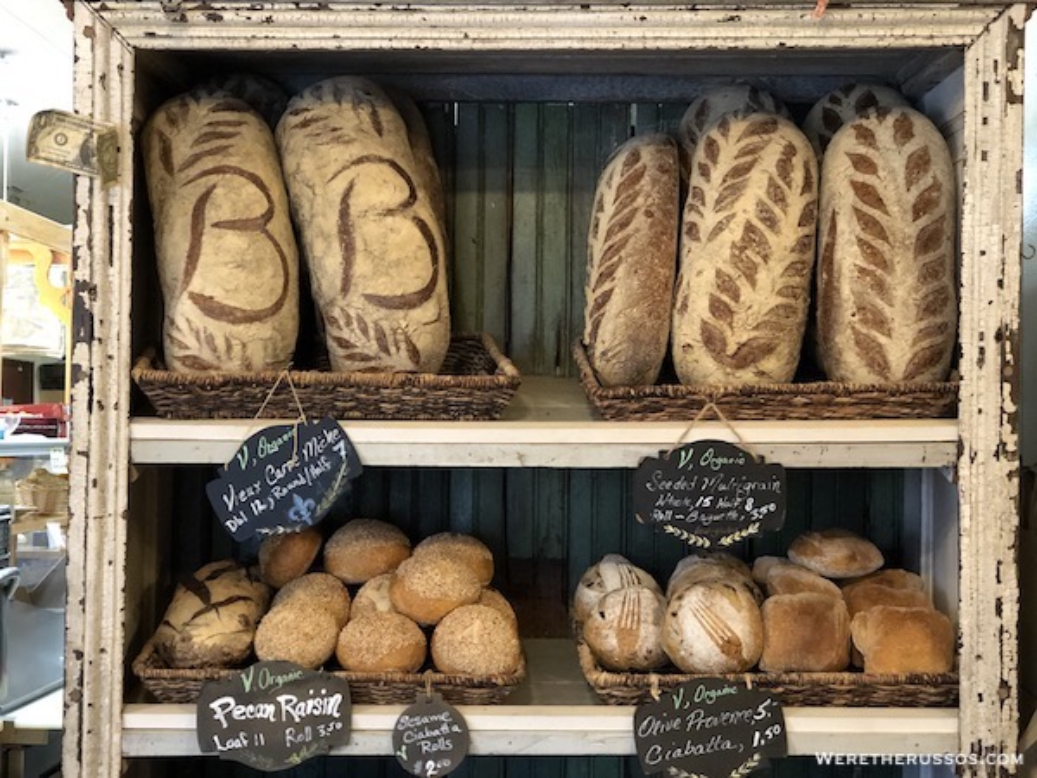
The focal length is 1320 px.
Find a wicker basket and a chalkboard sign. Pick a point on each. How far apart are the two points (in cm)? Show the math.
Wicker basket: pixel (358, 683), depth: about 173.6 cm
Chalkboard sign: pixel (273, 714), depth: about 172.1 cm
Difference in the image plane: about 11.5 cm
Depth difference = 173.6 - 172.1 = 1.5 cm
Distance = sqrt(difference in the image plane^2 + depth difference^2) = sqrt(11.5^2 + 1.5^2) = 11.6 cm
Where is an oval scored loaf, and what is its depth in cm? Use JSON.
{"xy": [887, 253], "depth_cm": 177.1}
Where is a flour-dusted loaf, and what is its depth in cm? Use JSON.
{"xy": [367, 229], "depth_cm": 178.1}
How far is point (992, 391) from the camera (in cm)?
171.1
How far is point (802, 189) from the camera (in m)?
1.798
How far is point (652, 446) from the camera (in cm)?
174.5
